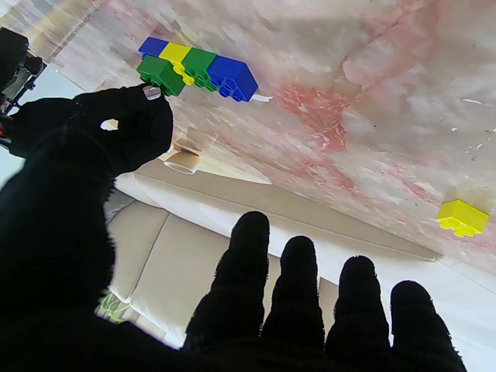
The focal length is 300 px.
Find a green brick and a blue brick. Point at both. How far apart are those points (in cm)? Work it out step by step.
Green brick: at (155, 68), depth ≈ 28.4 cm
Blue brick: at (228, 71), depth ≈ 25.0 cm
Gap across the image ≈ 7.7 cm
Depth gap = 28.4 − 25.0 = 3.4 cm
Straight-line distance = √(gap across the image² + depth gap²) = √(7.7² + 3.4²) = 8.4 cm
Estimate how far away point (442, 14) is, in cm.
12.9
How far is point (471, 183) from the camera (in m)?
0.240
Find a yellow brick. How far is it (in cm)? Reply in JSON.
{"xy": [460, 218], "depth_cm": 27.5}
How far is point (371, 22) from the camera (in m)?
0.152
